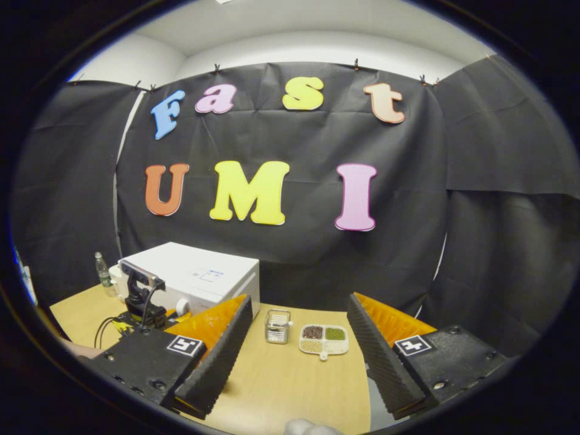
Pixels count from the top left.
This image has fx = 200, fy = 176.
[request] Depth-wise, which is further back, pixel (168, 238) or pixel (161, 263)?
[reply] pixel (168, 238)
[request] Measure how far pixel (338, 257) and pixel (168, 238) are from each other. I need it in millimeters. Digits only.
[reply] 871
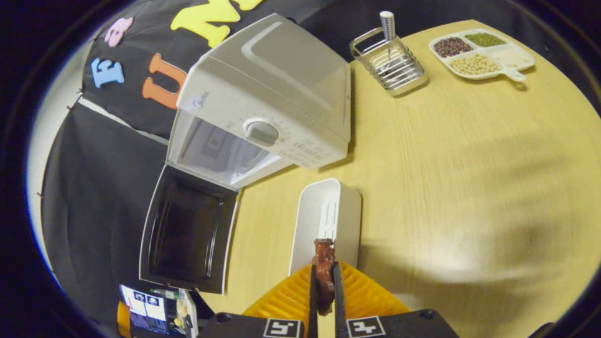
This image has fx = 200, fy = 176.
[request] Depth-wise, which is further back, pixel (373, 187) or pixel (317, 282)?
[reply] pixel (373, 187)
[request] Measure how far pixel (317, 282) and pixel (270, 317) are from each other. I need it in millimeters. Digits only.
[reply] 50
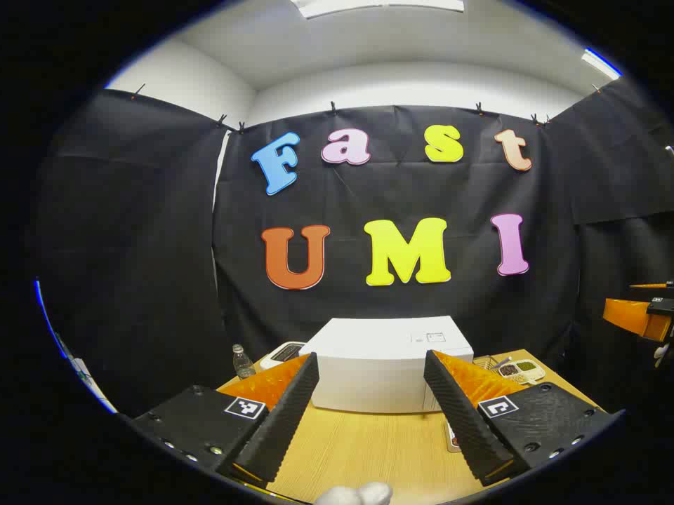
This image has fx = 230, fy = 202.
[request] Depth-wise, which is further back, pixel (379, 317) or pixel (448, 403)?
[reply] pixel (379, 317)
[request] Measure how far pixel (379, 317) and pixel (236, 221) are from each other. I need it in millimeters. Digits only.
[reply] 791
